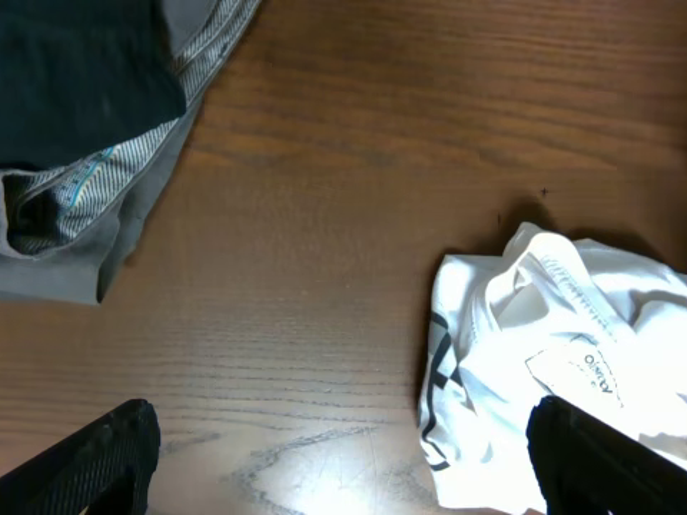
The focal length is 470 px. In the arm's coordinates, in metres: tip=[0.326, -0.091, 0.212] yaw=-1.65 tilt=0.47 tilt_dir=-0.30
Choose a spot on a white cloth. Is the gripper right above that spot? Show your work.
White cloth: pixel (568, 349)
Going straight down, the gripper lands at: (307, 307)
Error right in the image: about 0.159 m
Error up in the image: about -0.020 m
Image right, in the arm's axes = (cos(yaw), sin(yaw)) = (cos(-1.65), sin(-1.65)) = (-0.079, -0.997)
Image up, in the arm's axes = (-sin(yaw), cos(yaw)) = (0.997, -0.079)
Move = error right * image right + error up * image up = 0.159 * (-0.079, -0.997) + (-0.020) * (0.997, -0.079) = (-0.033, -0.157) m
New position = tip + move = (0.326, -0.091) + (-0.033, -0.157) = (0.293, -0.248) m
Distance to move = sqrt((-0.033)^2 + (-0.157)^2) = 0.160 m
Lined up (within 0.02 m)? 0.160 >= 0.02, so no
